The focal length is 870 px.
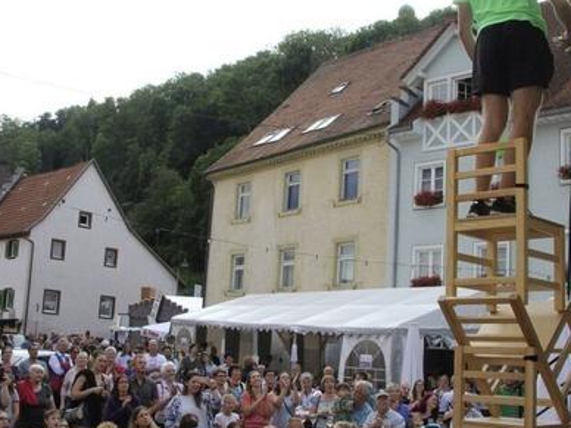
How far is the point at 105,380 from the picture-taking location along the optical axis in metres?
11.8

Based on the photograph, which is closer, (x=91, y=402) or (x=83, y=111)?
(x=91, y=402)

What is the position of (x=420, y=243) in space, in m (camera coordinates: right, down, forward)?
(3.83, 0.84, 24.83)

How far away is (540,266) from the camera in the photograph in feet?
65.9

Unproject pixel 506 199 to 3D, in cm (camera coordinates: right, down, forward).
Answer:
(117, -8, 462)

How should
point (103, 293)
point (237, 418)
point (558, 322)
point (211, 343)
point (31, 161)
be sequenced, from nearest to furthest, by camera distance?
point (558, 322), point (237, 418), point (211, 343), point (103, 293), point (31, 161)

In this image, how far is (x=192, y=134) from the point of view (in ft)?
195

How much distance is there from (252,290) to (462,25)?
26526 mm

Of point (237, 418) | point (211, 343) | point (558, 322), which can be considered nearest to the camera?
point (558, 322)

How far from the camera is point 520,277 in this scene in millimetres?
4283

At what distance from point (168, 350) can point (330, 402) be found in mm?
10302

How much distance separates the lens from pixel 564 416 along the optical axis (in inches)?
180

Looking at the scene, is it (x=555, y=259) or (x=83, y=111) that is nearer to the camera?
(x=555, y=259)

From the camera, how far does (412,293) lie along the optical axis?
2109cm

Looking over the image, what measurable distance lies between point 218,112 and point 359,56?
63.3 ft

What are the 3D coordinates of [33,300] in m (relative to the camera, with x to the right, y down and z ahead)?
(-11.98, 4.12, 41.21)

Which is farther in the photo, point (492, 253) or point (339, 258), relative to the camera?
point (339, 258)

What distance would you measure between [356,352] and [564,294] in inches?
584

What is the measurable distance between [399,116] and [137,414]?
17.9 m

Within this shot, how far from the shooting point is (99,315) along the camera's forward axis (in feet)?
144

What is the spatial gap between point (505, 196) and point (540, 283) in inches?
19.6

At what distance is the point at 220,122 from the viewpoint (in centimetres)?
5557

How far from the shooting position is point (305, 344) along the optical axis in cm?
2672
